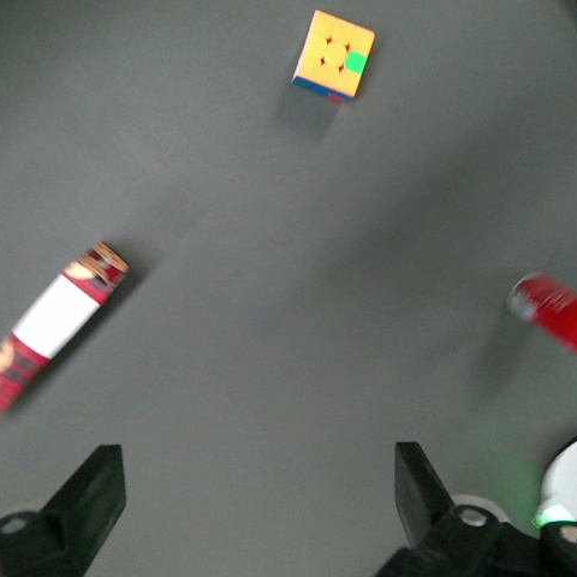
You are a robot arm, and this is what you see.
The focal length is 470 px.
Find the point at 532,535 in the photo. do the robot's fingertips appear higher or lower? higher
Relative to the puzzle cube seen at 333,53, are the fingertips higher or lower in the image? lower
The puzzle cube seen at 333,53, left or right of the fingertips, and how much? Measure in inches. 2 in to the right
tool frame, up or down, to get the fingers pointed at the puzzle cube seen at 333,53 up
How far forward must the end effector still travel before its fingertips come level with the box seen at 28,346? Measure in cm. 27 cm
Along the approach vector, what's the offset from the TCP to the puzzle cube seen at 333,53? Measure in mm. 302 mm
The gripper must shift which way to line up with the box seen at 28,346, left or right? left
